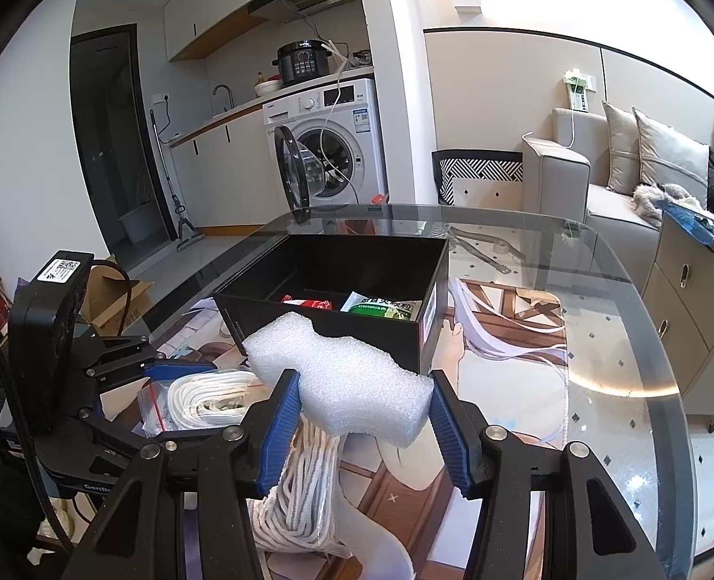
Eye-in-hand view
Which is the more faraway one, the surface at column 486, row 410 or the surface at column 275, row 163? The surface at column 275, row 163.
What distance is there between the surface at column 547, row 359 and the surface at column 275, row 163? Around 1543 millimeters.
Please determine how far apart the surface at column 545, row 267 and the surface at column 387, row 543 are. Around 386 millimeters.
